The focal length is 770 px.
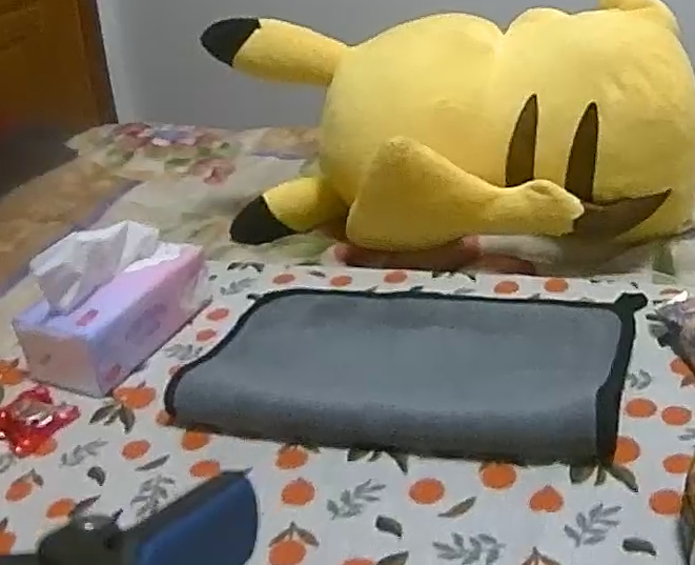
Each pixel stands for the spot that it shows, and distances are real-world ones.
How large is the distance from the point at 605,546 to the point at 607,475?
0.193 feet

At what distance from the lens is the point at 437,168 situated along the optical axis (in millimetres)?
660

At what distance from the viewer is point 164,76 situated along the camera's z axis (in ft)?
6.941

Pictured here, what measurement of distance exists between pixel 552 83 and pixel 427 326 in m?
0.270

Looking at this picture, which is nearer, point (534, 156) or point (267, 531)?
point (267, 531)

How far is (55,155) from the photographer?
3.591 ft

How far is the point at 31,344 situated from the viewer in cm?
59.5

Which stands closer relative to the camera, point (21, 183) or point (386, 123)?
point (386, 123)

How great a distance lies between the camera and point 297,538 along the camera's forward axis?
421mm

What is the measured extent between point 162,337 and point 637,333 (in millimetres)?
383

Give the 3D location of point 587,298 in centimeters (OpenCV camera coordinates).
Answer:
(19.4, 1.3, 61.1)

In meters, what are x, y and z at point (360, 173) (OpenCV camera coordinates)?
(0.011, -0.106, 0.752)

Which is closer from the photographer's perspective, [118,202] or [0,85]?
[118,202]

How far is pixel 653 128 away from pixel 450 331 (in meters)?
0.270

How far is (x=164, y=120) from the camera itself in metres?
2.181

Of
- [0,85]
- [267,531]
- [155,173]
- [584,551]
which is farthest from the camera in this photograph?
[0,85]

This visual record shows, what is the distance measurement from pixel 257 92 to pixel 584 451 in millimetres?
1748

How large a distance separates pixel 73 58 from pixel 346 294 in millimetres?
1663

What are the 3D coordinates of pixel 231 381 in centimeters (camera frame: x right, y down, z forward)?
(-8.1, 6.7, 53.3)

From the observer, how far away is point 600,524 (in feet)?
1.291

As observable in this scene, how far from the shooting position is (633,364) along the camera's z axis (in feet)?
1.708

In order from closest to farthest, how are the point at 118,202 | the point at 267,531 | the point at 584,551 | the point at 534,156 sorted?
the point at 584,551
the point at 267,531
the point at 534,156
the point at 118,202

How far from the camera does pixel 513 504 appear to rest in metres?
0.419
